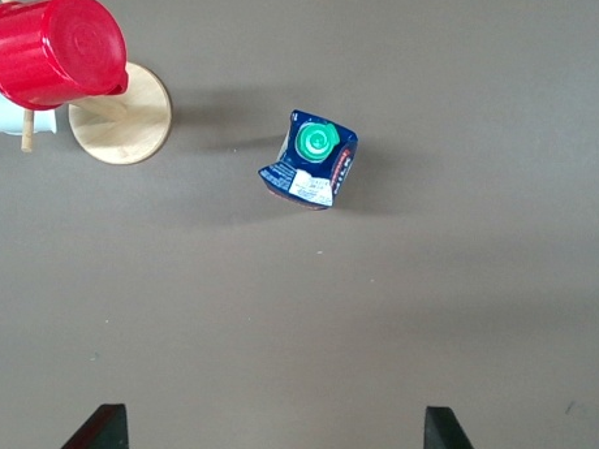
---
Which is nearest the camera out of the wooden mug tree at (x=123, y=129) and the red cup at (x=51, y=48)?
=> red cup
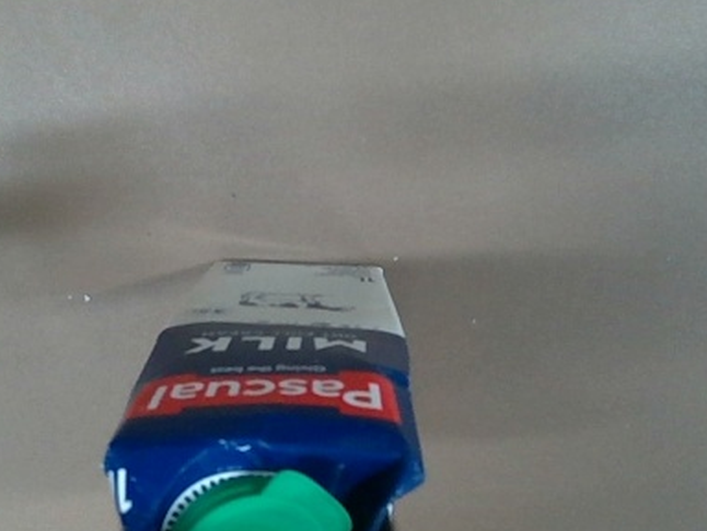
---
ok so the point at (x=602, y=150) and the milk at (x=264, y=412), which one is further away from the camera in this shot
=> point at (x=602, y=150)
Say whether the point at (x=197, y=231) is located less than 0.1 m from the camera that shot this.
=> No.
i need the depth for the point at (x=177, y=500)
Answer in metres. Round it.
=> 0.12
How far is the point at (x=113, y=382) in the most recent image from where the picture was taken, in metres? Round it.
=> 0.31
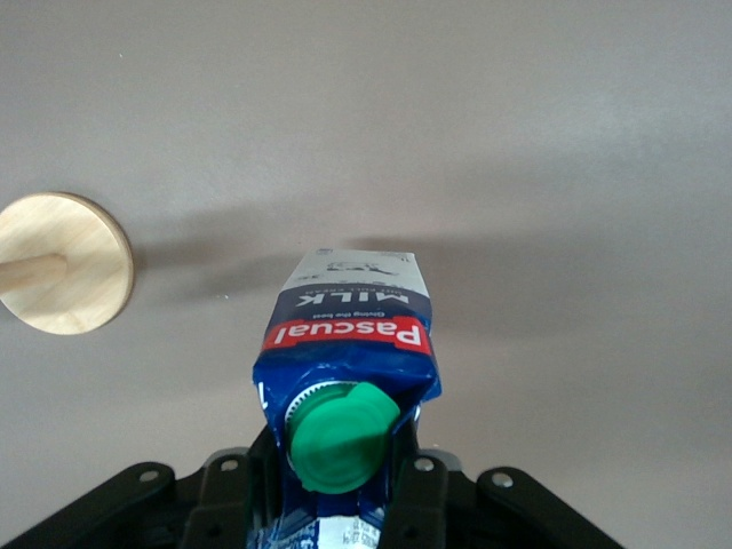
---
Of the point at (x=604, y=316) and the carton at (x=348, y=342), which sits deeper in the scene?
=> point at (x=604, y=316)
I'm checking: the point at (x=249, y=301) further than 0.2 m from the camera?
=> Yes.
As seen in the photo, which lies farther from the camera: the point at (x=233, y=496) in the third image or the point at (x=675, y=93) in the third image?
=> point at (x=675, y=93) in the third image
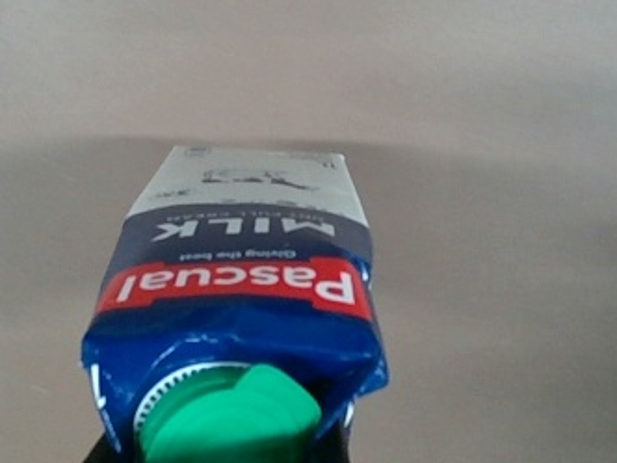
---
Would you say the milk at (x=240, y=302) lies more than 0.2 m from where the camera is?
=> No.
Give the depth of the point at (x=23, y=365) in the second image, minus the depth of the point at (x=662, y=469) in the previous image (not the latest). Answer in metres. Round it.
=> -0.10
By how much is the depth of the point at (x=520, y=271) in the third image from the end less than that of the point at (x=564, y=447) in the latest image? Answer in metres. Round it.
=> 0.15
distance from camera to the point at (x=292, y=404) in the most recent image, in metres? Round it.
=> 0.12
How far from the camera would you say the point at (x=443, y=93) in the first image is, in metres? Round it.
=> 0.61
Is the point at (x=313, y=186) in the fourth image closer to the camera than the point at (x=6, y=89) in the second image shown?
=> Yes.
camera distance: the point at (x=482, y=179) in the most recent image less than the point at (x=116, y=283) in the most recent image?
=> No.
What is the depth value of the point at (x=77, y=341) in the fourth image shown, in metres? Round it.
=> 0.41
